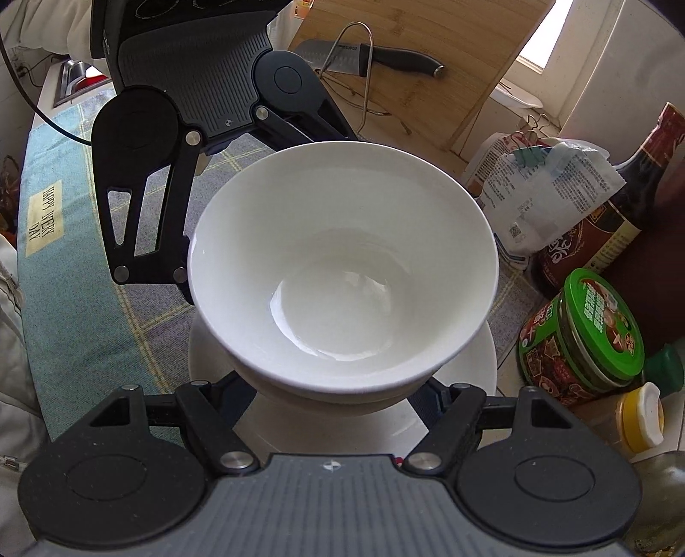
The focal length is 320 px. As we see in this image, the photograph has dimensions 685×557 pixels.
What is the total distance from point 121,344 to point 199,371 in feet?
0.224

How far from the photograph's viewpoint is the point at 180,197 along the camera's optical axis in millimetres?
126

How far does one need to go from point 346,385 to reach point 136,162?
0.122 metres

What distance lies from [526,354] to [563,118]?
37.4cm

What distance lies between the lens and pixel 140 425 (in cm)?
6.4

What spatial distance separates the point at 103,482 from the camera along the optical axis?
4.0cm

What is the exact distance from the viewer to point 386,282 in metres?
0.139

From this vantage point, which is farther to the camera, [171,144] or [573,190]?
[573,190]

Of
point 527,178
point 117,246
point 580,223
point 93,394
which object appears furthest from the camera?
point 527,178

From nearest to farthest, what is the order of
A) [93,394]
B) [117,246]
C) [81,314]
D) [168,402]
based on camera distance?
[168,402] → [117,246] → [93,394] → [81,314]

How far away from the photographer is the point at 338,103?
0.433 metres

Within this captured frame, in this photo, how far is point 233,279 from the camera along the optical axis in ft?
0.383

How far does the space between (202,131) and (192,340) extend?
0.441 ft

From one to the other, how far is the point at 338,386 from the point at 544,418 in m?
0.060

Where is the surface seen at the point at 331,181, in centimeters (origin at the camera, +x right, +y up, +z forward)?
(0.0, 5.0, 13.6)

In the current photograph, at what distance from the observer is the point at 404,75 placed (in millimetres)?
305

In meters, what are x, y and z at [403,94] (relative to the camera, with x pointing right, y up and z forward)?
(0.086, 0.233, 0.315)

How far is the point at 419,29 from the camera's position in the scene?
273 mm

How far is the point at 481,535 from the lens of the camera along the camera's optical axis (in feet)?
0.115

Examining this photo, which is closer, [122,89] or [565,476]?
[565,476]

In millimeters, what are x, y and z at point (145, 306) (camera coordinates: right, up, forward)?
(-141, -10, 213)

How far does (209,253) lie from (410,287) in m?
0.082
